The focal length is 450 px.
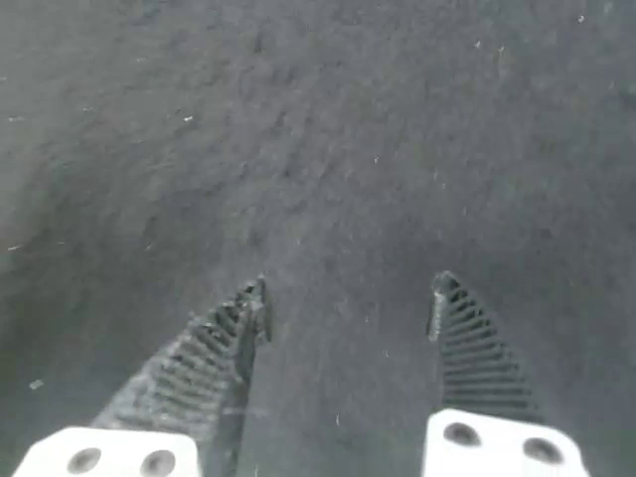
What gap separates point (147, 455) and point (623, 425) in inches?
8.66

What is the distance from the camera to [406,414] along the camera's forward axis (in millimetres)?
201

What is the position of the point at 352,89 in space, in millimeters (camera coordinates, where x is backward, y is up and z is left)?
(-199, 62, -18)

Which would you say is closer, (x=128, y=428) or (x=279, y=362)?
(x=128, y=428)

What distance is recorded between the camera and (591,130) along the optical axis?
0.201 metres

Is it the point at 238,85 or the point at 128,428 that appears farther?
the point at 238,85

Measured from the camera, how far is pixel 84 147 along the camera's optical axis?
0.652ft

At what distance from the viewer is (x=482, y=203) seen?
201 mm

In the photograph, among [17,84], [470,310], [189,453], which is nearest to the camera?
[189,453]

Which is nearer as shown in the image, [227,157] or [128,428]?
[128,428]

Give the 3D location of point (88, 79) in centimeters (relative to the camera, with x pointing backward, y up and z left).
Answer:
(-19.8, 6.7, 9.8)

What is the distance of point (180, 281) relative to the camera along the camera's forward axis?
0.656ft

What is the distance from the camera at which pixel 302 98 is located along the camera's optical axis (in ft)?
0.652

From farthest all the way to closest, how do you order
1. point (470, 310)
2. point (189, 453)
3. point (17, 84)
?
1. point (17, 84)
2. point (470, 310)
3. point (189, 453)

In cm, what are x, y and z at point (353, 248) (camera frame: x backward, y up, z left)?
(-20.0, -0.8, -1.8)

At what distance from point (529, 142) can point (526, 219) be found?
0.111 ft

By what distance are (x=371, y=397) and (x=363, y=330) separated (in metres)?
0.030

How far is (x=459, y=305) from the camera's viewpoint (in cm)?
11.5

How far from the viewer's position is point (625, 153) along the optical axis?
0.202 meters

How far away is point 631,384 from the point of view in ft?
0.669

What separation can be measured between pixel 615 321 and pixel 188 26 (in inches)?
9.07

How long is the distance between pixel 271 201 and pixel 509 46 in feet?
0.410

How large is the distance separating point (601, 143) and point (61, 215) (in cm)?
24.1
